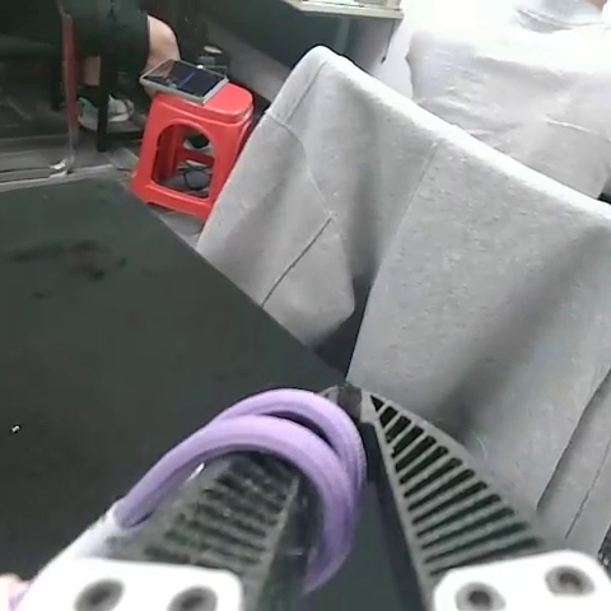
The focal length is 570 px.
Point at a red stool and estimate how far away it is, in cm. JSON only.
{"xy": [223, 120], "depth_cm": 170.6}
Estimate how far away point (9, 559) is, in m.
0.370
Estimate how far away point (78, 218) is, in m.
0.653
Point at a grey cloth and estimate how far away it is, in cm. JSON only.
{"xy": [526, 311], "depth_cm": 58.3}
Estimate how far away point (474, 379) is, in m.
0.628
